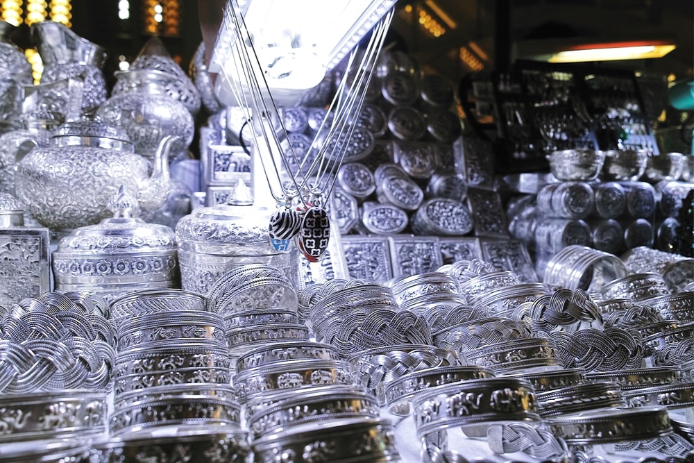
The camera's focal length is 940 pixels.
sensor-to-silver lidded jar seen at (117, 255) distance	86.6 centimeters
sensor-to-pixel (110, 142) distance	96.7 centimeters
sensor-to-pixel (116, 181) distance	94.7 centimeters
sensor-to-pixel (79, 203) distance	93.9 centimeters
